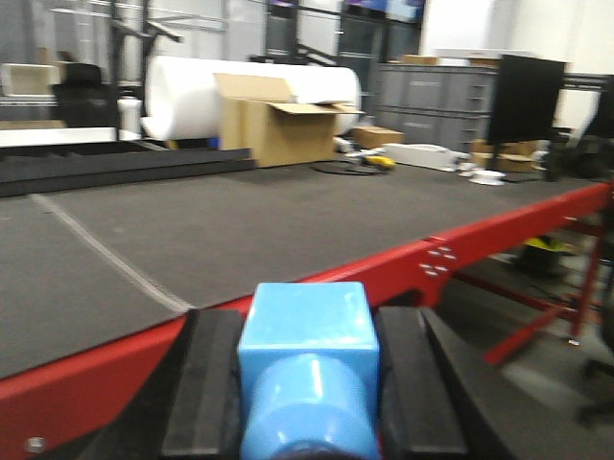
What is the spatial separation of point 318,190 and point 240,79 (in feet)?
2.35

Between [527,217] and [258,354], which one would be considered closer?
[258,354]

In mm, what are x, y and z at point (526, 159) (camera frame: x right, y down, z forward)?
(930, -234, 2039)

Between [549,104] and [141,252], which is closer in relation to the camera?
[141,252]

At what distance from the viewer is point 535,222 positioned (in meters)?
1.46

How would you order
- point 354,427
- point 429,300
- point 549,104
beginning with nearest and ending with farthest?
point 354,427 < point 429,300 < point 549,104

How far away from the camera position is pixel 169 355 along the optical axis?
0.10m

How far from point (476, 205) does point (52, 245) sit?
1.13m

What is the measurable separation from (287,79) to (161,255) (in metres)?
1.46

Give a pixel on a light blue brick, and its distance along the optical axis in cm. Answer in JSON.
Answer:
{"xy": [307, 347], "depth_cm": 10.0}

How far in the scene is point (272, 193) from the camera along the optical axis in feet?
4.75

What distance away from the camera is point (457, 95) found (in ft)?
7.63

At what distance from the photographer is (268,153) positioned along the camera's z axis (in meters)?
1.78

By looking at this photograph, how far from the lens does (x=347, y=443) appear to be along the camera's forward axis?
0.09 m

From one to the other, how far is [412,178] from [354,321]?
5.567 ft

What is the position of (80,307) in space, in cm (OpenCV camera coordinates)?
(-34.1, 14.0, 72.2)

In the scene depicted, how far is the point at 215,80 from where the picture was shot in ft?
6.09

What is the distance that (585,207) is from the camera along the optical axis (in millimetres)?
1725
